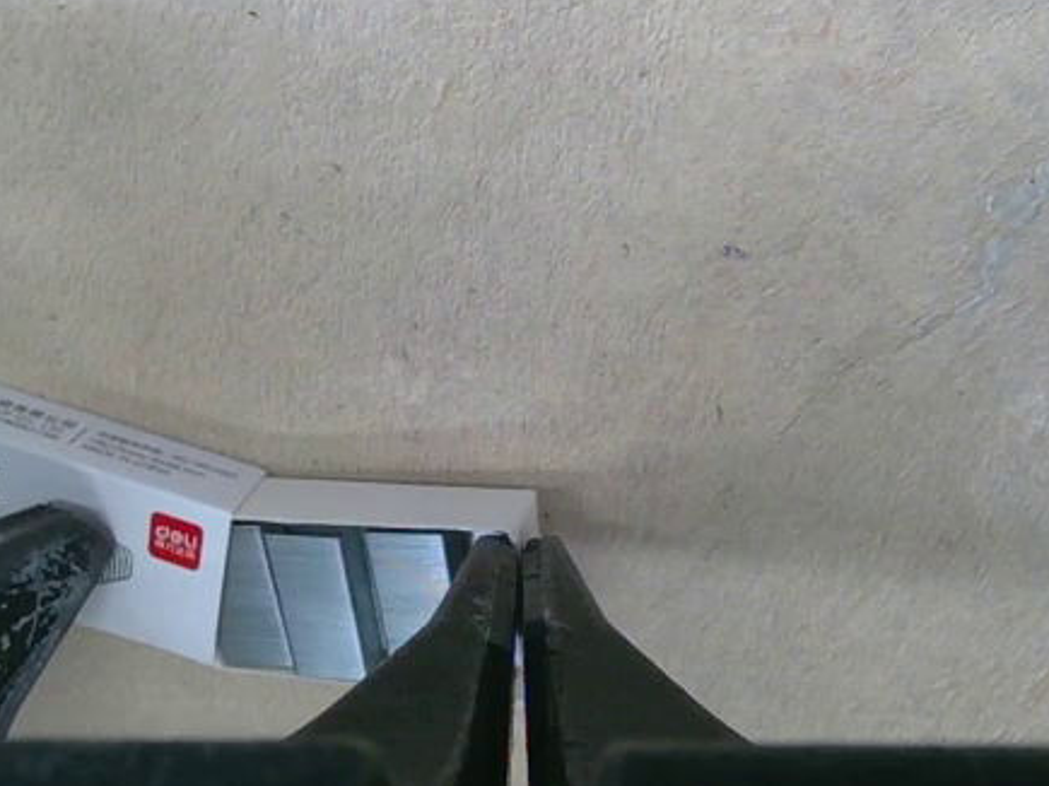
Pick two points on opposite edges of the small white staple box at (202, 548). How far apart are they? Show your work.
Real span: about 3.2 cm
Endpoints: (181, 654), (221, 455)
Span in pixels = sqrt((221 - 181)^2 + (654 - 455)^2) = 203 px
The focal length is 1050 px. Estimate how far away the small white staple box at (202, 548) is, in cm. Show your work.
Distance = focal length * real span / span in pixels = 1050 * 3.2 / 203 = 16.6 cm
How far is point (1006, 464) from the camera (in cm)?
14.8
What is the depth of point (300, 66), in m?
0.140
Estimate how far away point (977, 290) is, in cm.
13.8
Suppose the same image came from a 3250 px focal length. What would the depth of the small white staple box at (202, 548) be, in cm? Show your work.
Distance = focal length * real span / span in pixels = 3250 * 3.2 / 203 = 51.2 cm
